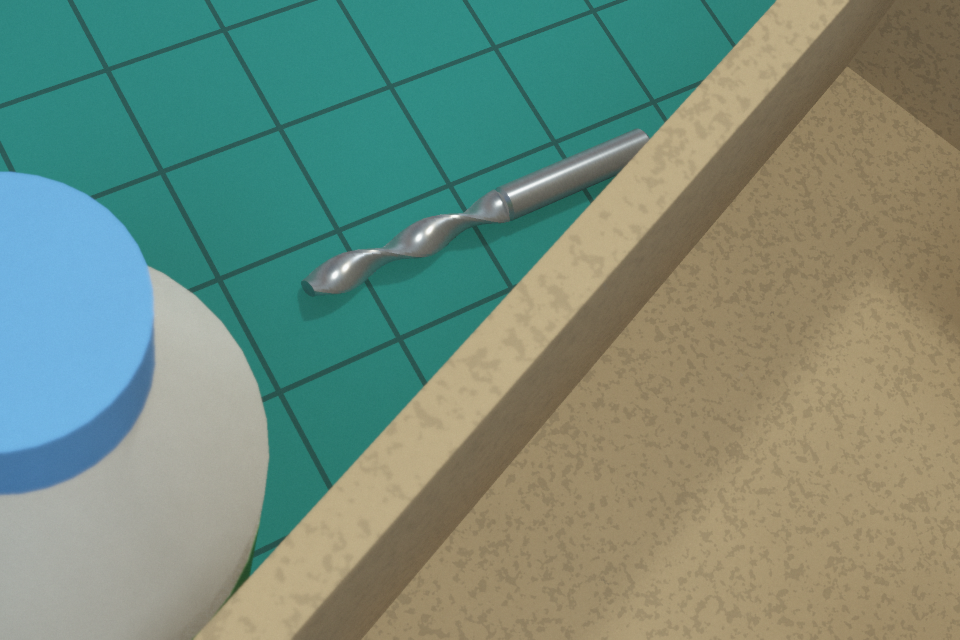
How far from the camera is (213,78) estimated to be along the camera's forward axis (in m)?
0.316

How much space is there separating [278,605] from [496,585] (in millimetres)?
131

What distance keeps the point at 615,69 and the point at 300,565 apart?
0.208m

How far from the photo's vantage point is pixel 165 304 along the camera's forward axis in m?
0.174

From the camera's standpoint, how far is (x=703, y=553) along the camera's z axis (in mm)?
289

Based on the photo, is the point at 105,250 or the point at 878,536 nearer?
the point at 105,250

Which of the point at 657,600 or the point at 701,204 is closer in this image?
the point at 701,204

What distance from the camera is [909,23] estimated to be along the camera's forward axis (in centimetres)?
32.6

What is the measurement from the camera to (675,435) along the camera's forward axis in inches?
11.76

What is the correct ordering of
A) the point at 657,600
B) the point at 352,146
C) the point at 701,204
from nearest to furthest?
the point at 701,204
the point at 657,600
the point at 352,146

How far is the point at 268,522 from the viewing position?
27.8cm

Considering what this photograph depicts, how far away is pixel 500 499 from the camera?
28.6 centimetres

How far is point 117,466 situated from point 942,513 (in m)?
0.202

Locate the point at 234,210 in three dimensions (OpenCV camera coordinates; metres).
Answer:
(-0.052, -0.023, 0.304)

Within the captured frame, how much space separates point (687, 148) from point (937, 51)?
165mm

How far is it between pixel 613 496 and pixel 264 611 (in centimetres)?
14.8

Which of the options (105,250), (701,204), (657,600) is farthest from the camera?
(657,600)

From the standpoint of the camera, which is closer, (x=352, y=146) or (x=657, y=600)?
(x=657, y=600)

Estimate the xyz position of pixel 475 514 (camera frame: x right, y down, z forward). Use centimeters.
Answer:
(-0.1, 3.8, 28.3)

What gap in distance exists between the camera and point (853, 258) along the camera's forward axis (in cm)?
32.5

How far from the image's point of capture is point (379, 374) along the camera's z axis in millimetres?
295

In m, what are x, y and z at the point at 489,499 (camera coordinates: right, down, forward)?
(0.002, 0.035, 0.285)

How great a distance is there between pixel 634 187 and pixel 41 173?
0.161 meters
